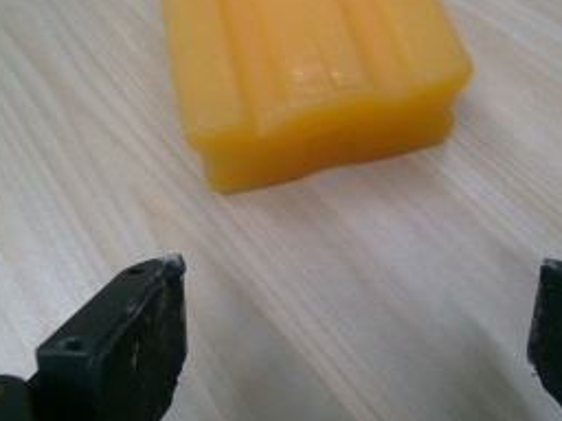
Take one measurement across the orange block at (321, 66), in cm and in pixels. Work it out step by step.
True size ≈ 7.4 cm
Edges: (177, 92), (462, 42)
Size in the image = √((462 − 177)² + (92 − 42)²) = 289 px
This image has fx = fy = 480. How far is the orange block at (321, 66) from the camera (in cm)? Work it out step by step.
Distance from the camera = focal length × true size ÷ size in the image = 480 × 7.4 ÷ 289 = 12.3 cm
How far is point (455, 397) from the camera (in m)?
0.12
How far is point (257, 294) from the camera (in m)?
0.13
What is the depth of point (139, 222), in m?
0.14
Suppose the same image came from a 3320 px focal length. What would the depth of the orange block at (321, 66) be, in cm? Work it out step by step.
Distance from the camera = focal length × true size ÷ size in the image = 3320 × 7.4 ÷ 289 = 85.0 cm
